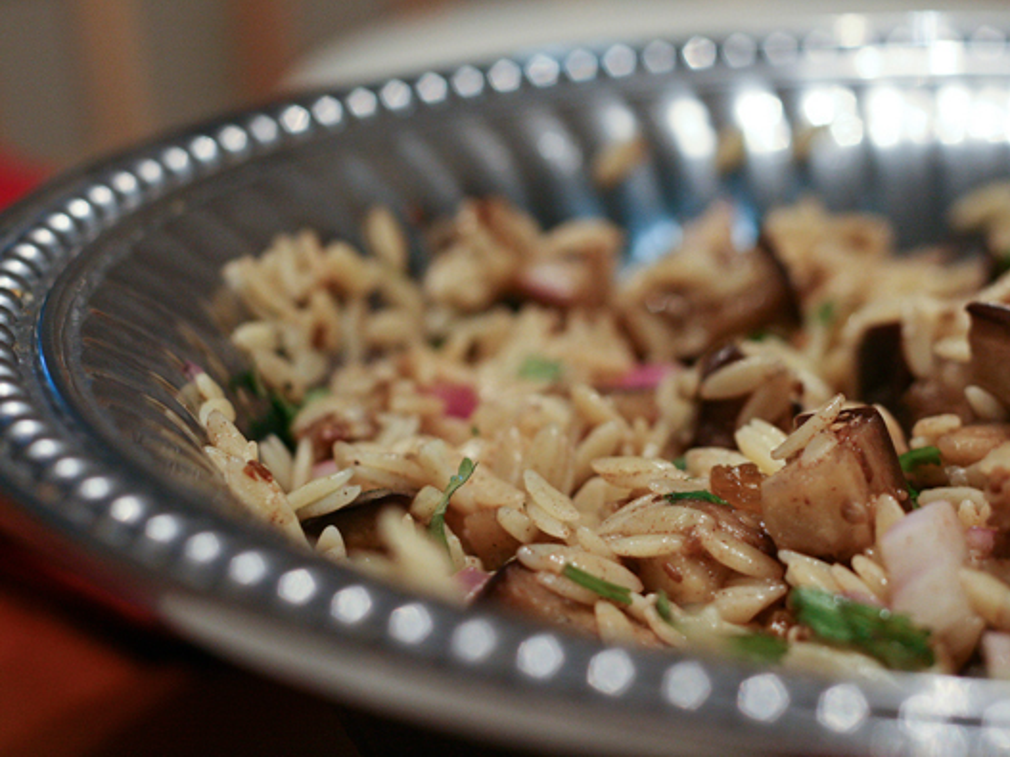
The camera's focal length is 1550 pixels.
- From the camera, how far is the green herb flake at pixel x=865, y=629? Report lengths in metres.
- The depth is 0.190 m.
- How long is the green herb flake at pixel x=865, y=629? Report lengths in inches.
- Somewhere around 0.7 in.
